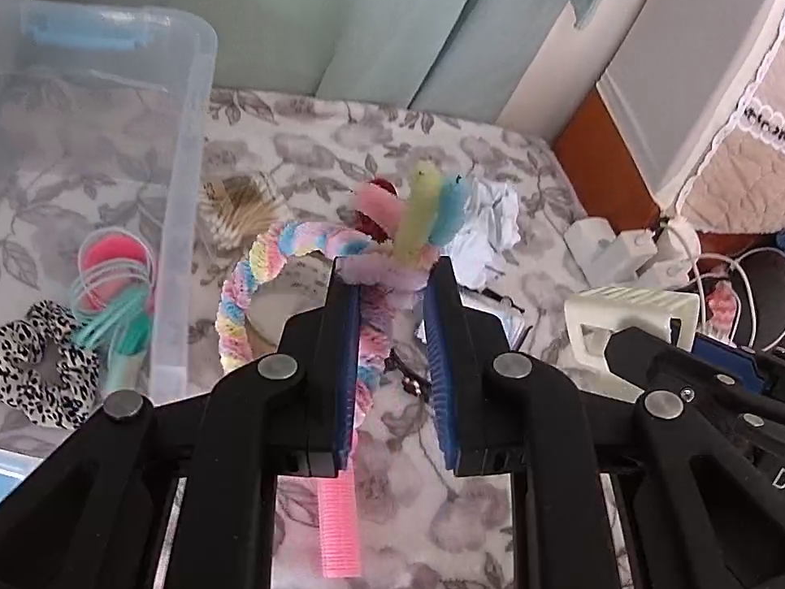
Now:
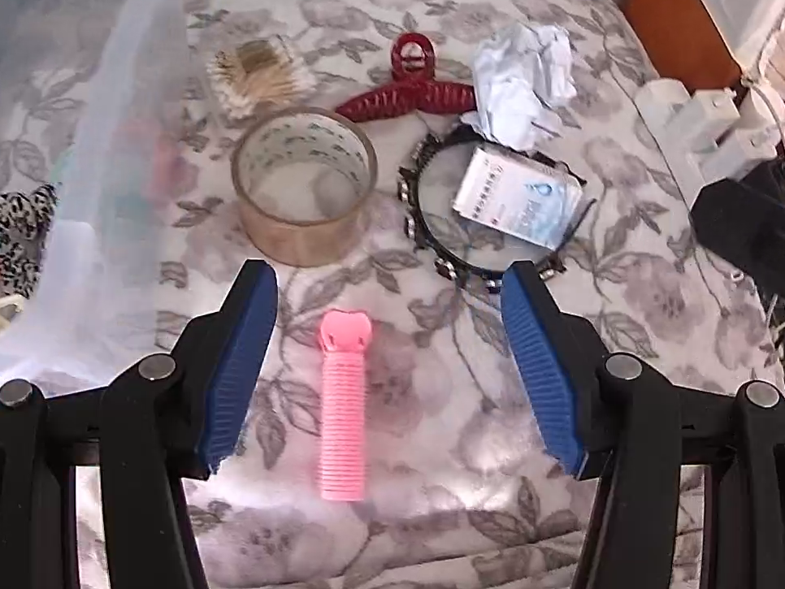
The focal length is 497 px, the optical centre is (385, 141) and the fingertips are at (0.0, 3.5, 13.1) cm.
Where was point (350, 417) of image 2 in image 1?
[345, 503]
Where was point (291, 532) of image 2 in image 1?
out of view
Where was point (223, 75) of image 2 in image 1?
[212, 207]
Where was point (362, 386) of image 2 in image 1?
[352, 483]
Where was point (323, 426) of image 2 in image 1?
[320, 515]
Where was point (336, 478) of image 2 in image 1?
[336, 556]
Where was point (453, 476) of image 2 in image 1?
[429, 554]
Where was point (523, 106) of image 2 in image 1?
[480, 254]
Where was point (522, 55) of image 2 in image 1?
[479, 210]
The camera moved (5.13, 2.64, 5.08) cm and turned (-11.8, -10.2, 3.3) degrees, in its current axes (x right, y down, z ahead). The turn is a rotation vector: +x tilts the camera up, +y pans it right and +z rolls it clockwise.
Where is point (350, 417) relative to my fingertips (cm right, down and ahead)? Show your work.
In image 1: (345, 503)
Lens distortion: noticeable, but triangulation still works here
Without the rotation = (345, 503) rotated by (11.8, 10.2, -3.3) degrees = (449, 365)
Disparity in x = 449 − 350 = 99 px
Pixels from centre = 449 − 385 = 64 px
Depth = (focal length × move right − pixels from centre × move ahead) ÷ disparity = (497 × 5.13 − 64 × 5.08) ÷ 99 = (2549.61 − 325.12) ÷ 99 = 2224.49 ÷ 99 = 22.5 cm
Right of the camera ≈ -1.8 cm
Down from the camera ≈ 14.2 cm
Offset = (right, down, depth) − fingertips = (-1.8, 14.2, 22.5) − (0.0, 3.5, 13.1) = (-1.8, 10.7, 9.4) cm
Between the fingers? no
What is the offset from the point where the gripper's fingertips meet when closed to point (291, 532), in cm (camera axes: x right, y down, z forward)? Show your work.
In image 1: out of view, so can't triangulate
Estimated depth ≈ 20.1 cm
Right of the camera ≈ -5.0 cm
Down from the camera ≈ 20.9 cm
Offset = (right, down, depth) − fingertips = (-5.0, 20.9, 20.1) − (0.0, 3.5, 13.1) = (-5.0, 17.4, 7.0) cm
Between the fingers? no
